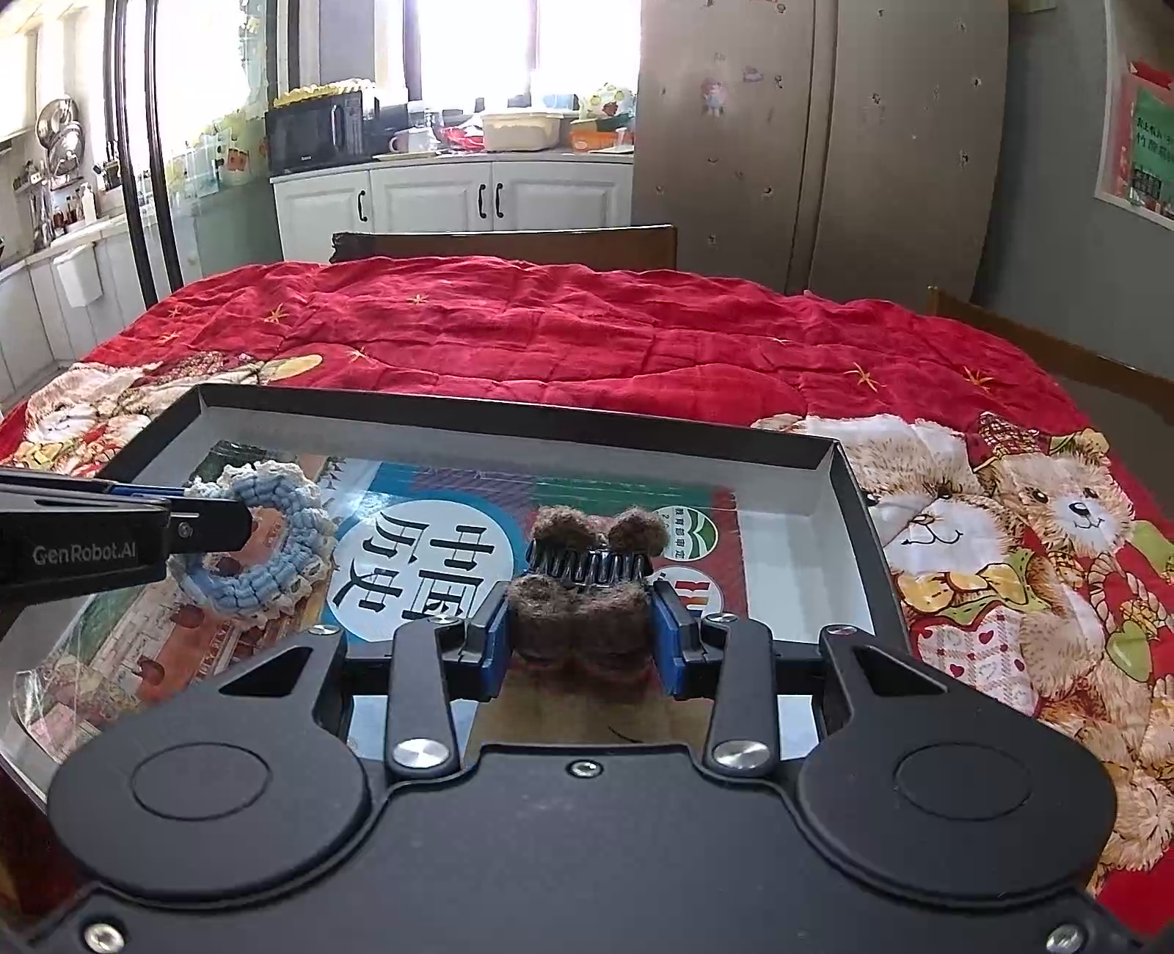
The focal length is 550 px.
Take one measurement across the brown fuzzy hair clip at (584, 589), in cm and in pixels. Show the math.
Physical size ≈ 3.3 cm
Edges: (516, 578), (647, 599)
Size in the image = √((647 − 516)² + (599 − 578)²) = 133 px
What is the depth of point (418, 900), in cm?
3.4
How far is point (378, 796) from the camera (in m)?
0.048
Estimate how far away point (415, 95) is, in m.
1.779
